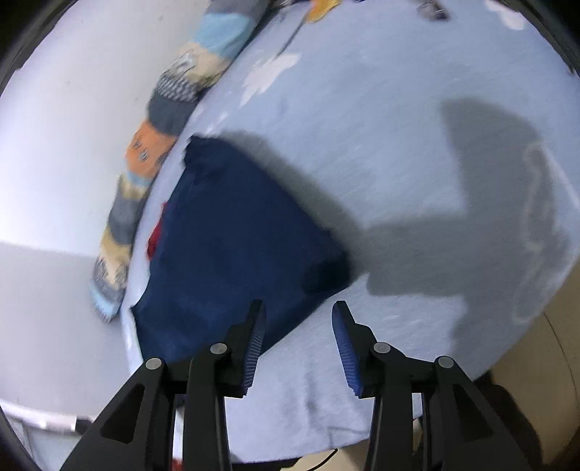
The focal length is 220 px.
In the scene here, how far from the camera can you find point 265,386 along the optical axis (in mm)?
194

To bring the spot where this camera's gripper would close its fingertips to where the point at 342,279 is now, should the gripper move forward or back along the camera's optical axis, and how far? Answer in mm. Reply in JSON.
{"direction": "forward", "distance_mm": 24}

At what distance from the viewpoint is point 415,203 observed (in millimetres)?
127

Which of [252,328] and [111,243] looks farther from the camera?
[111,243]

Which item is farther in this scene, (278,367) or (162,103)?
(162,103)

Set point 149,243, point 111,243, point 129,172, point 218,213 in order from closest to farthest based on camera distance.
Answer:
point 218,213 < point 149,243 < point 129,172 < point 111,243

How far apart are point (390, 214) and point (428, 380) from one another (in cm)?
10.7

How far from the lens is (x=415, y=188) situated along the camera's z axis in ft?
0.420

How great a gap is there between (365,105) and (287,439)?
1.095 feet

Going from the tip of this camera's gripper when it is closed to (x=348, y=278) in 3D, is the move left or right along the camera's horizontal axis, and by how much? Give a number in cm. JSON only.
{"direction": "right", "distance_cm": 3.7}

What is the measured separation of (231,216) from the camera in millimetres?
231

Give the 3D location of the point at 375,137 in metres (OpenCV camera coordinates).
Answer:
(0.062, -0.085, 0.149)

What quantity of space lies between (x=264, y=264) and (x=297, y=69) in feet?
0.826

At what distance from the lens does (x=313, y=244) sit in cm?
16.4

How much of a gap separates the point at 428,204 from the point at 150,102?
0.756m

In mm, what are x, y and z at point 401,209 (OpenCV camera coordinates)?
(70, -25, 133)

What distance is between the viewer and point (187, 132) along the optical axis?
48.8 centimetres

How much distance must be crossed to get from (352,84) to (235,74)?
0.346 m

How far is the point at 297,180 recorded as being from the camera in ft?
0.636

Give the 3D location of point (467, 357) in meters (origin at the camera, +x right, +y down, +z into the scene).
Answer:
(0.105, 0.067, 0.092)

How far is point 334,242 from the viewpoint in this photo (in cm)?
15.9

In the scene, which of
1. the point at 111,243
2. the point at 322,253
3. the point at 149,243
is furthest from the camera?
the point at 111,243

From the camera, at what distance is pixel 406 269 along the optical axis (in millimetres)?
127

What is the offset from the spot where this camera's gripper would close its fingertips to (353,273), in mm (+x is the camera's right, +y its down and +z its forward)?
(40, -18, 21)

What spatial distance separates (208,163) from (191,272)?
152mm

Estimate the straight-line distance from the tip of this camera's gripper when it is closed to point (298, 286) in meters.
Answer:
0.040

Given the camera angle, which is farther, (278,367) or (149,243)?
(149,243)
